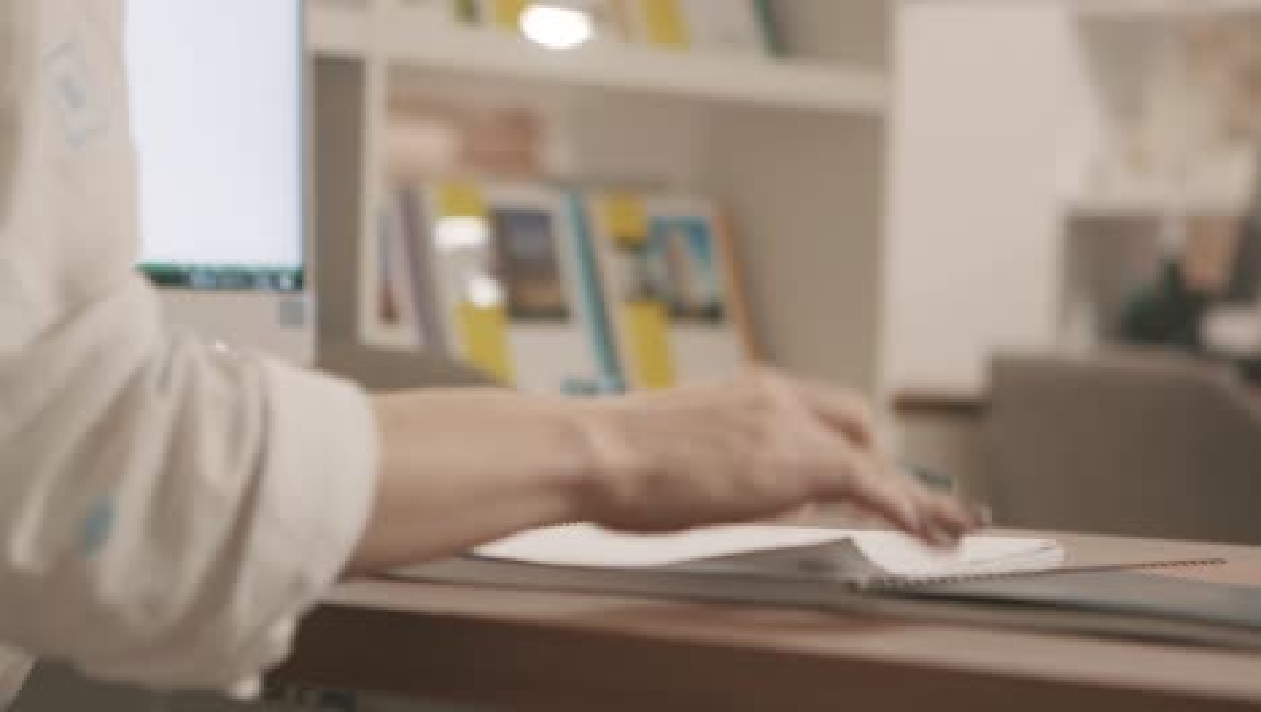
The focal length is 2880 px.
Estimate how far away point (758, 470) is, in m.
1.11
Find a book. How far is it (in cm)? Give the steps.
Pixel: (771, 551)
Edge pixels: (475, 551), (1062, 556)
Span in pixels = √((1062 - 475)² + (556 - 551)²) = 587 px
Real span ≈ 26.0 cm
Distance from the camera = focal length · real span / span in pixels = 2880 · 26.0 / 587 = 127.6 cm
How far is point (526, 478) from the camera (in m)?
1.08
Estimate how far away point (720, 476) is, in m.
1.10
